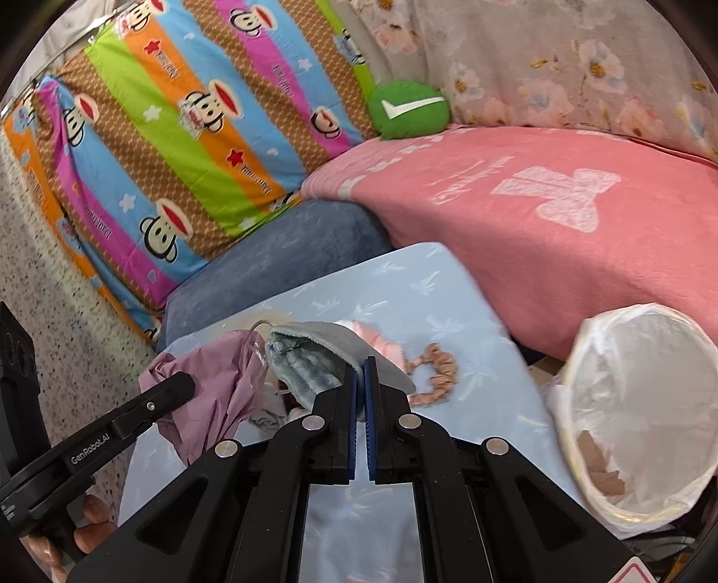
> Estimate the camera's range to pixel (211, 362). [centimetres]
Estimated at 17.4 centimetres.
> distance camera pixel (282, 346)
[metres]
I'd say 0.141 metres.
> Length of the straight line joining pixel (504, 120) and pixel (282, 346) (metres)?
1.166 metres or so.
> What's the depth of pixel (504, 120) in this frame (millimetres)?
I'd say 815 millimetres.
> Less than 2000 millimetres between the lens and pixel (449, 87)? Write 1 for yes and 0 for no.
1
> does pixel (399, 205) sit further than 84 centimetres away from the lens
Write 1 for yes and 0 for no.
0
